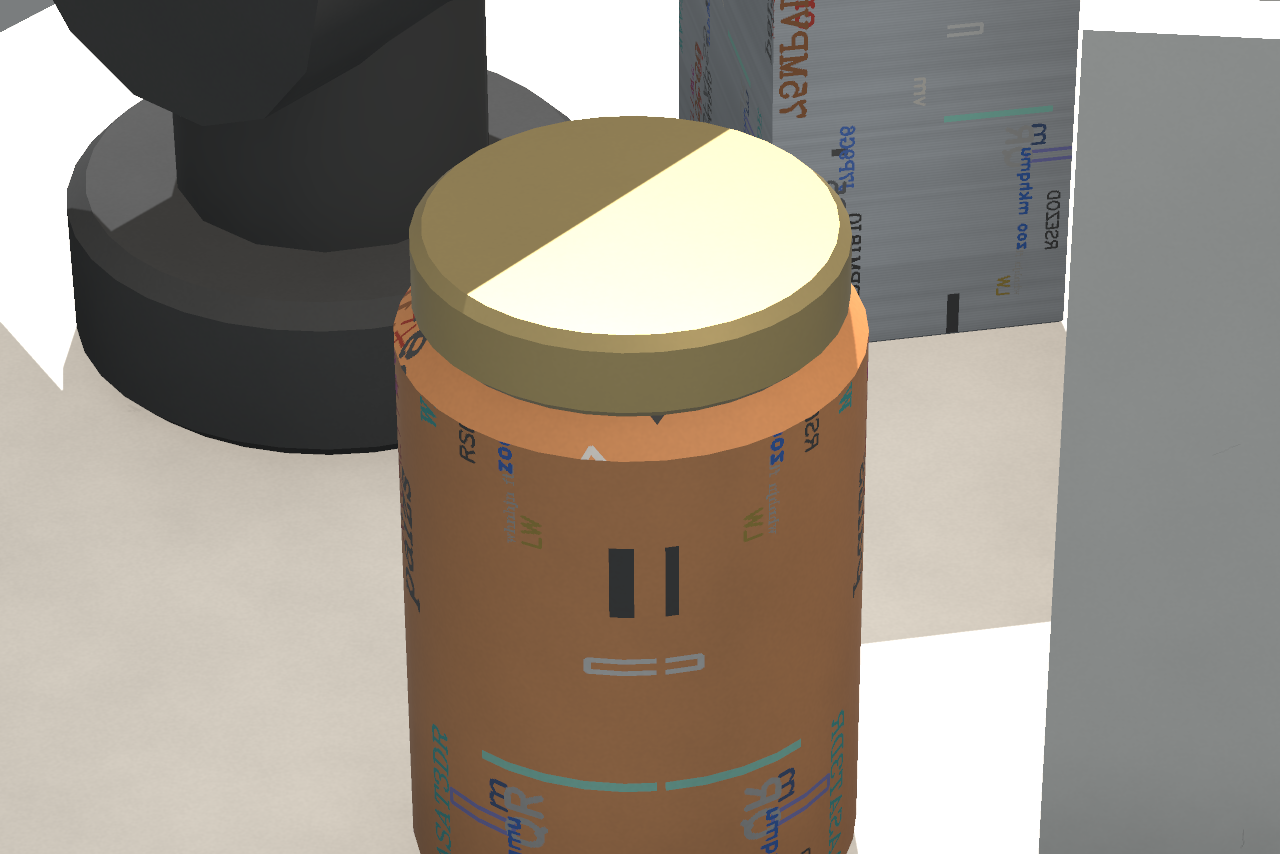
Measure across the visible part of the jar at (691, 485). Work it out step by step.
Real span: about 7.5 cm
Endpoints: (400, 485), (864, 485)
Span in the image = 864 - 400 = 464 px
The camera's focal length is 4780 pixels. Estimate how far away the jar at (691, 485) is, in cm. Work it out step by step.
Distance from the camera = focal length * real span / span in the image = 4780 * 7.5 / 464 = 77.3 cm
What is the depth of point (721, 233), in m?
0.754
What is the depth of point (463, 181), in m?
0.767
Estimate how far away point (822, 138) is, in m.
0.927
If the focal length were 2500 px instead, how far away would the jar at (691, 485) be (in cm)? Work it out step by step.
Distance from the camera = focal length * real span / span in the image = 2500 * 7.5 / 464 = 40.4 cm
